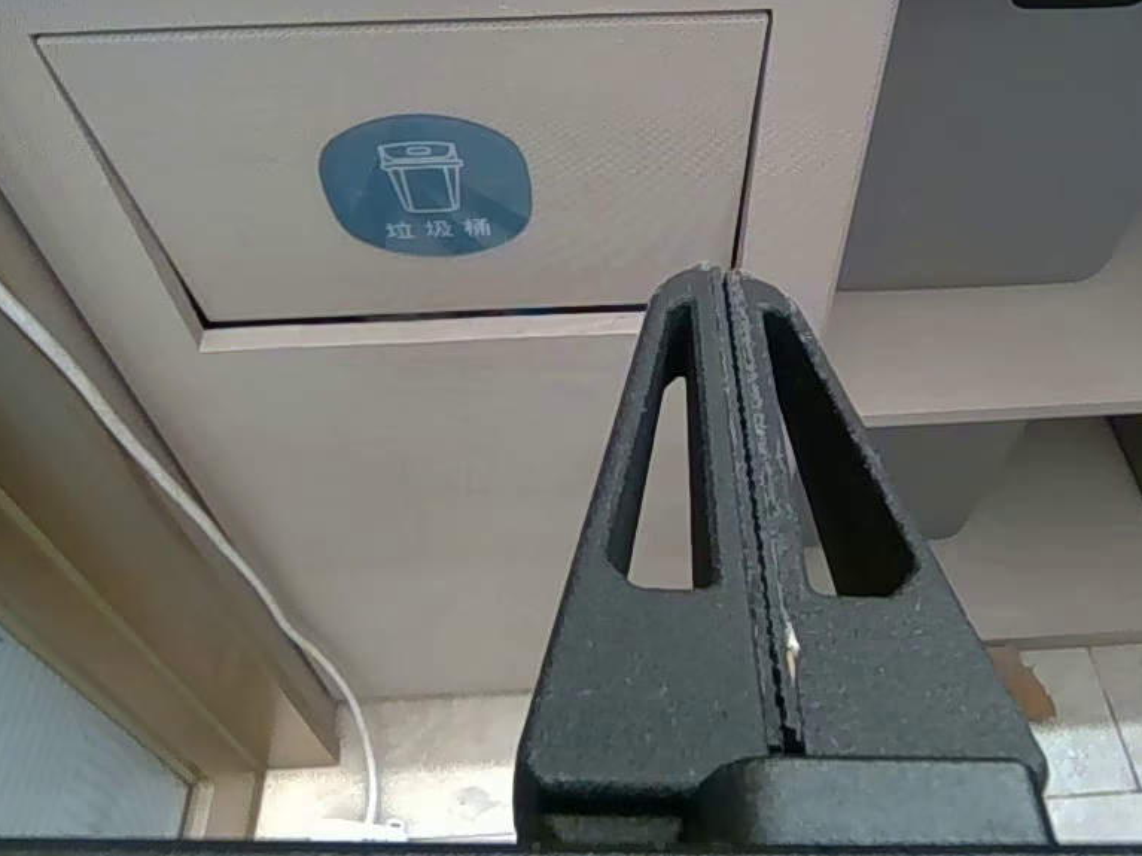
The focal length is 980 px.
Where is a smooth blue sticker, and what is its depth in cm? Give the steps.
Pixel: (420, 171)
Endpoints: (322, 185), (530, 185)
Span in the image = 530 − 322 = 208 px
Physical span ≈ 9.9 cm
Depth = focal length × physical span ÷ span in the image = 980 × 9.9 ÷ 208 = 46.6 cm
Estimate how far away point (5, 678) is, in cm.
57.6
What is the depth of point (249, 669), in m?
0.783
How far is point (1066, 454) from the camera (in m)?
1.121
